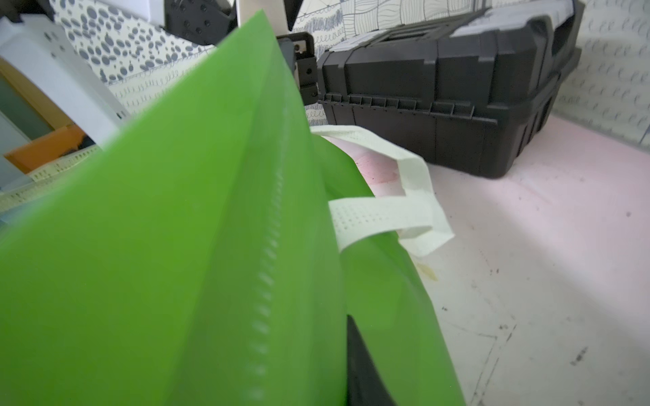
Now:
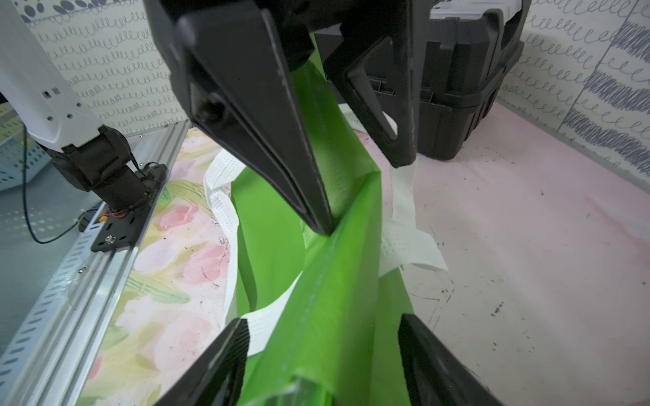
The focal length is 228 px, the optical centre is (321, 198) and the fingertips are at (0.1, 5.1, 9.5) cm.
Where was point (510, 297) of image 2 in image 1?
[595, 341]
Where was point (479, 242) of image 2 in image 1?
[546, 271]
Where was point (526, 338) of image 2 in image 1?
[626, 398]
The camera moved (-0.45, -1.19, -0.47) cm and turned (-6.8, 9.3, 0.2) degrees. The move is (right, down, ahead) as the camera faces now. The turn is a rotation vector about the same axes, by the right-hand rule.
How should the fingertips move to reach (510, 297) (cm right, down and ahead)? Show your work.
Match in image 1: (595, 341)
Lens distortion: small
Without the rotation = (595, 341) rotated by (6.8, -9.3, -0.2) degrees = (508, 287)
Disparity in y = 287 - 297 = -10 px
Pixels from centre = 287 - 198 = 89 px
Depth = (focal length * move down - pixels from centre * move ahead) / disparity = (228 * (-1.19) - 89 * (-0.47)) / (-10) = (-271.32 - (-41.83)) / (-10) = -229.49 / (-10) = 22.9 cm
Right of the camera ≈ 19.0 cm
Down from the camera ≈ 9.3 cm
From the fingertips = (right, down, depth) - fingertips = (19.0, 9.3, 22.9) - (0.1, 5.1, 9.5) = (18.9, 4.2, 13.4) cm
Would the fingertips close on that exact spot? no
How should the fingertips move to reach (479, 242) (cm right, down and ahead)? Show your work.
Match in image 1: (546, 271)
Lens distortion: small
Without the rotation = (546, 271) rotated by (6.8, -9.3, -0.2) degrees = (478, 234)
Disparity in y = 234 - 242 = -8 px, too small to triangulate
Depth by eye ≈ 28.2 cm
Right of the camera ≈ 19.6 cm
Down from the camera ≈ 5.1 cm
From the fingertips = (right, down, depth) - fingertips = (19.6, 5.1, 28.2) - (0.1, 5.1, 9.5) = (19.5, 0.0, 18.7) cm
Would the fingertips close on that exact spot? no
